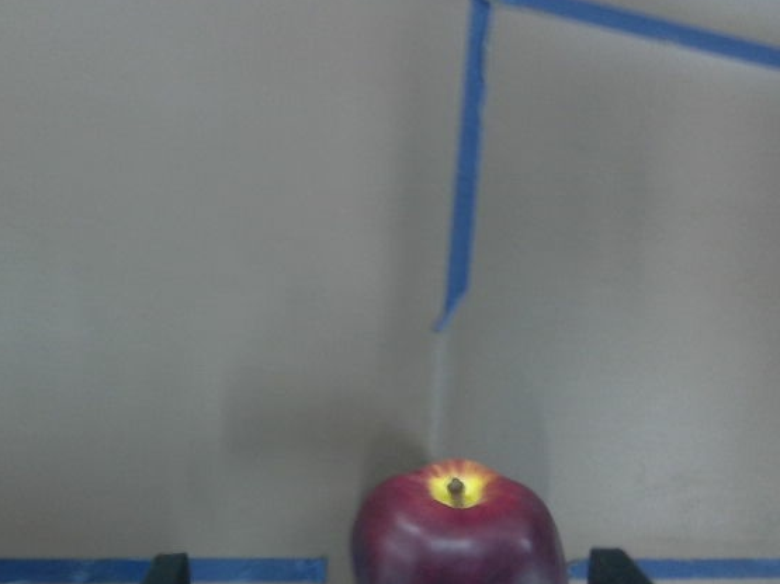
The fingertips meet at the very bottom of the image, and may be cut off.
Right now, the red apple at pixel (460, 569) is 10.1 centimeters from the gripper tips.
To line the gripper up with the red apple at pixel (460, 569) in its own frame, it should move 3.5 centimeters to the right and 4.3 centimeters down.
